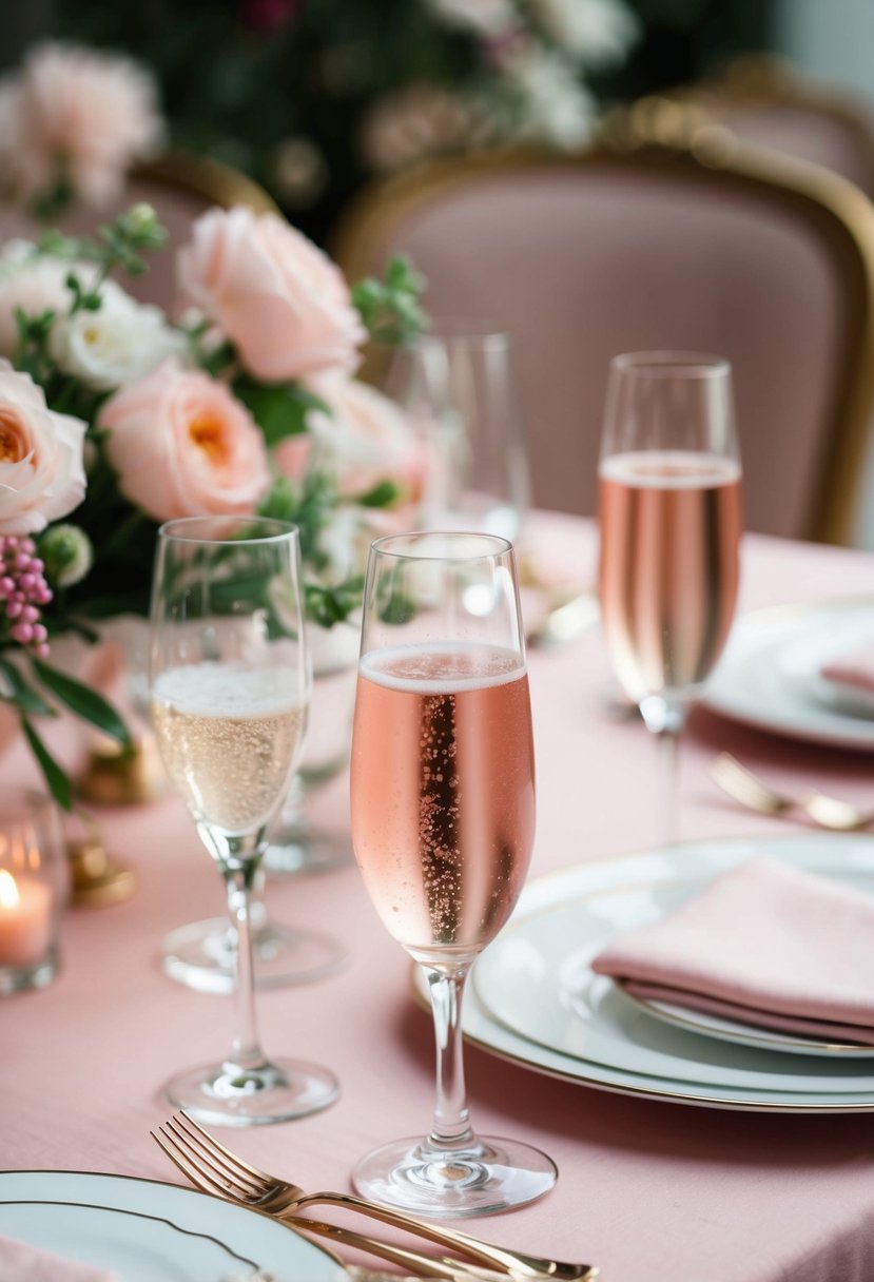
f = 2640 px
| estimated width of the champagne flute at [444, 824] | 5 cm |
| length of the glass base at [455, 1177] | 6 cm |
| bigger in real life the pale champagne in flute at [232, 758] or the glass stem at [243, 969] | the pale champagne in flute |
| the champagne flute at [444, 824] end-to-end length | 21 cm |
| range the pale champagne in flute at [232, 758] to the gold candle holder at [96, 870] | 19 cm |
